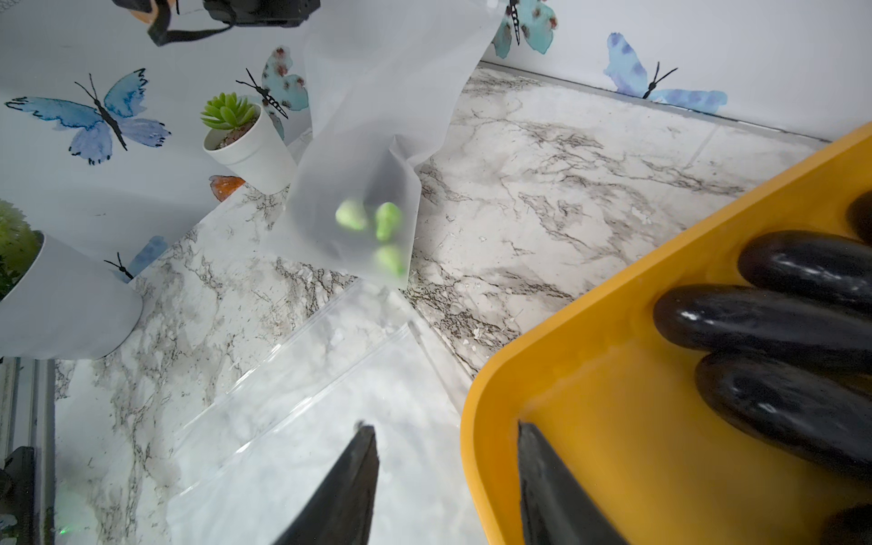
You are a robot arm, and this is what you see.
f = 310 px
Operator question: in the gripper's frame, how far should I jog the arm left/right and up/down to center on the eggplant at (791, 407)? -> Right: 17.8 centimeters; down: 3.9 centimeters.
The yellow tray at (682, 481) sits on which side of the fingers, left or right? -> Right.
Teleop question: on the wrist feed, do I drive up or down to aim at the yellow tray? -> Down.
